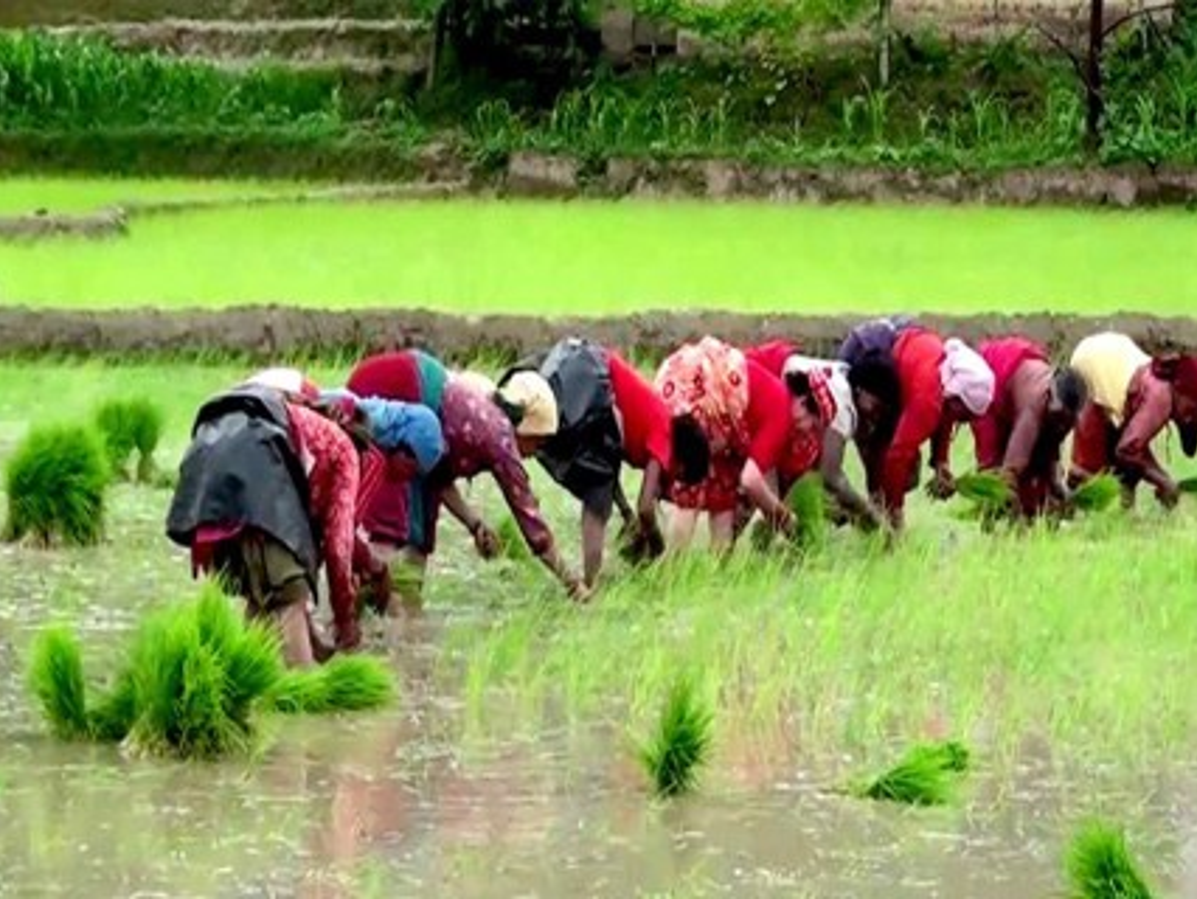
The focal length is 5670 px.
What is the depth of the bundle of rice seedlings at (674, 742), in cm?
1102.8
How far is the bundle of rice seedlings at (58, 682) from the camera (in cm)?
1160.5
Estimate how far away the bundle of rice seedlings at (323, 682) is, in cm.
1222.8
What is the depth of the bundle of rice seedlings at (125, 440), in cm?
1812.8
